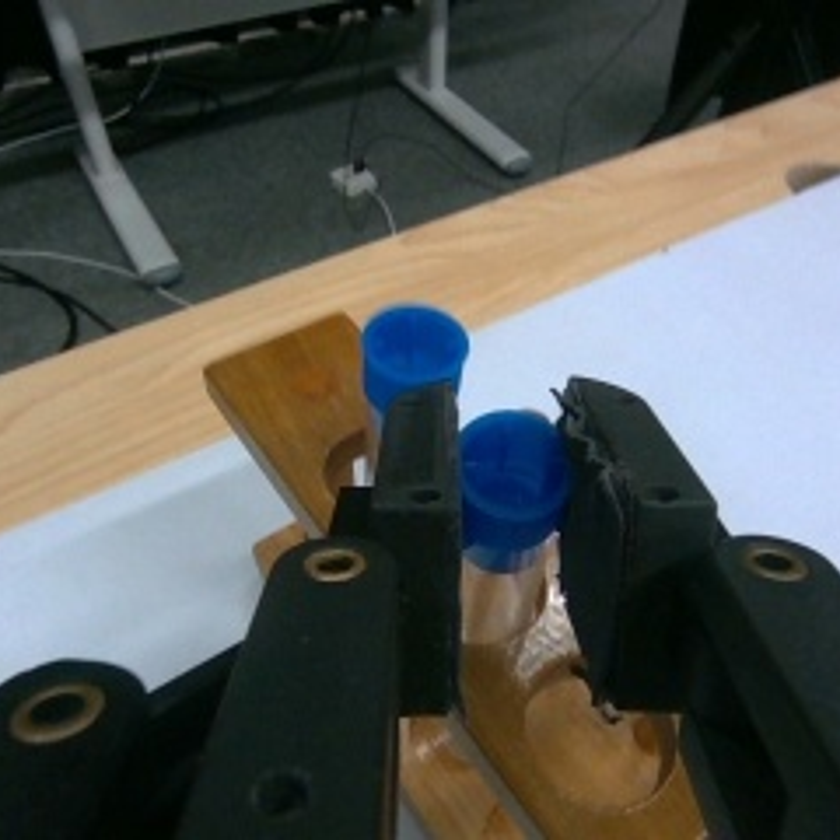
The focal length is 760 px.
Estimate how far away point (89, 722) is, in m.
0.058
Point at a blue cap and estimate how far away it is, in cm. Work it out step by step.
Location: (414, 341)
Endpoints: (366, 360), (467, 352)
Span in pixels = sqrt((467 - 366)^2 + (360 - 352)^2) = 101 px
Real span ≈ 1.4 cm
Distance = focal length * real span / span in pixels = 760 * 1.4 / 101 = 10.5 cm
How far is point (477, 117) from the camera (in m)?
1.655
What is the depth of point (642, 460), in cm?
8.3
